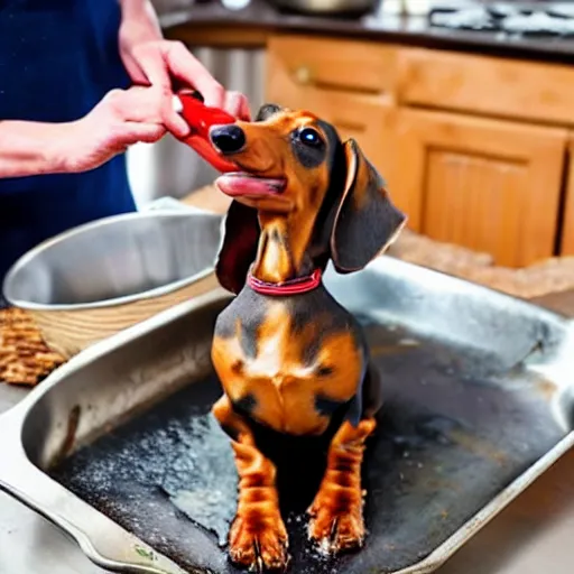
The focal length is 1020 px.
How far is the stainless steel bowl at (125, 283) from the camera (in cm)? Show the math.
Endpoints: (26, 309), (219, 216)
Actual size: about 20.8 cm
Size in the image = sqrt((219 - 26)^2 + (309 - 216)^2) = 214 px
Distance from the camera = focal length * actual size / size in the image = 1020 * 20.8 / 214 = 99.1 cm
